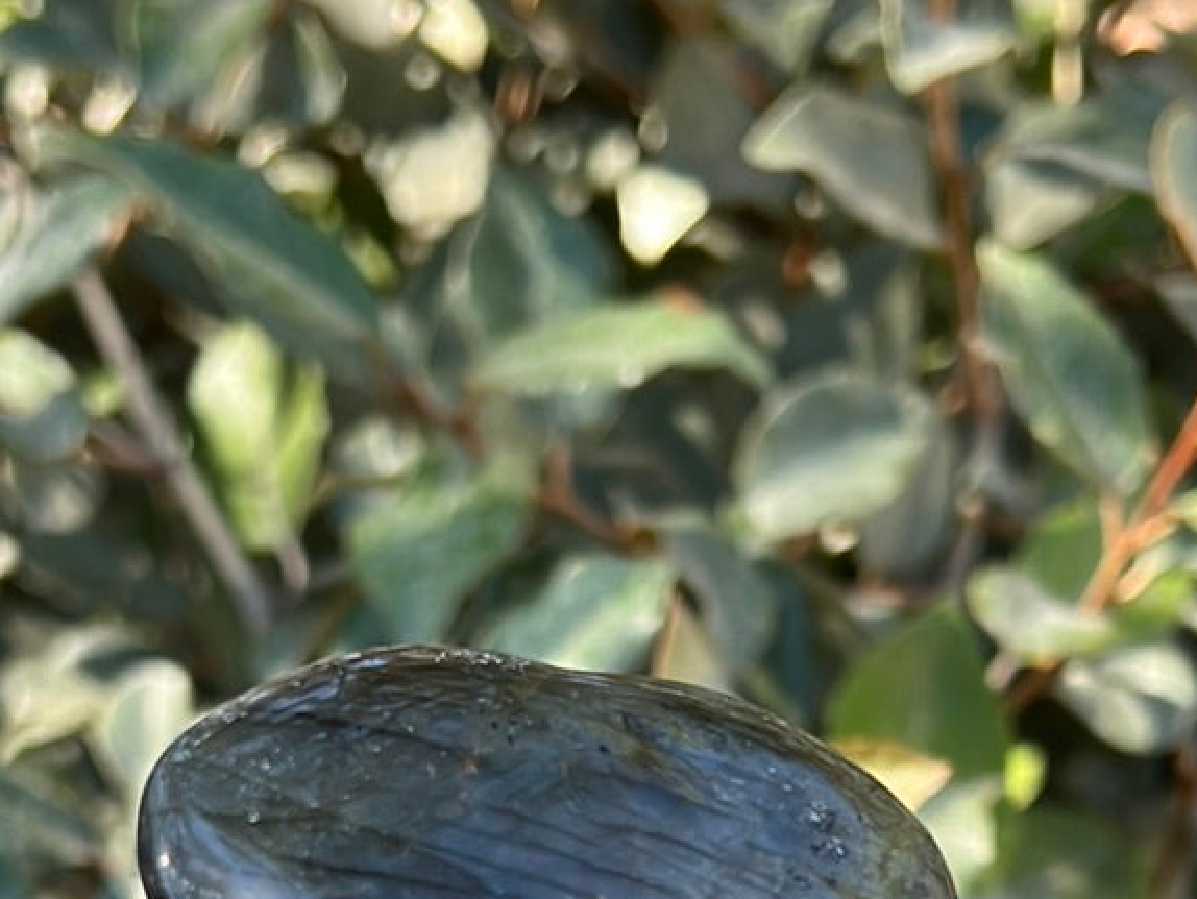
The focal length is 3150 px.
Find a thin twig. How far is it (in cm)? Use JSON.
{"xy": [169, 455], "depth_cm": 37.8}
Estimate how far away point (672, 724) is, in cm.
28.6
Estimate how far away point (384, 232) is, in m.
0.399
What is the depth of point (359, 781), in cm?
27.7
